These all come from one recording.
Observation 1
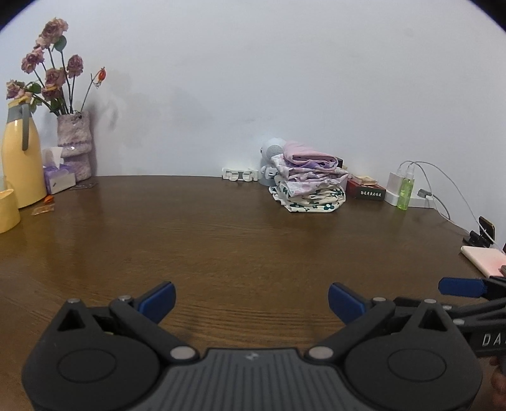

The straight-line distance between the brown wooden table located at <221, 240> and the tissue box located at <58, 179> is 23.5 inches.
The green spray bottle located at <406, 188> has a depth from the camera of 21.6 inches.
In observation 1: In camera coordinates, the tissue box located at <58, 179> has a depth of 20.6 inches.
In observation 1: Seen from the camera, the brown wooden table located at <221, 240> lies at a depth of 14.0 inches.
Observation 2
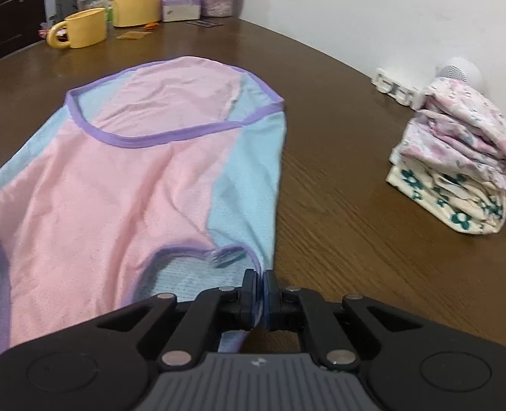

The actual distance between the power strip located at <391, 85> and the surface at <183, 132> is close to 14.5 inches.
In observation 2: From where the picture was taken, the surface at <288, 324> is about 3.6 inches away.
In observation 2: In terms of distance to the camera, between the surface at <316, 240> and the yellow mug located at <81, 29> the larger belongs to the yellow mug located at <81, 29>.
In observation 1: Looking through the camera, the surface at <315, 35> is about 19.7 inches away.
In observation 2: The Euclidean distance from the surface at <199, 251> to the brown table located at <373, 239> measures 5.5 inches.
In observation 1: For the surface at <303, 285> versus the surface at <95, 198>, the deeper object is the surface at <95, 198>.
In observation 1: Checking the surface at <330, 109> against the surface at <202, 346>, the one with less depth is the surface at <202, 346>.
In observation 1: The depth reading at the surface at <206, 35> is 20.5 inches.
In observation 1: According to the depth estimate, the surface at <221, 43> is 21.0 inches from the camera.
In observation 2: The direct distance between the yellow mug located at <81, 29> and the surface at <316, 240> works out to 25.3 inches.
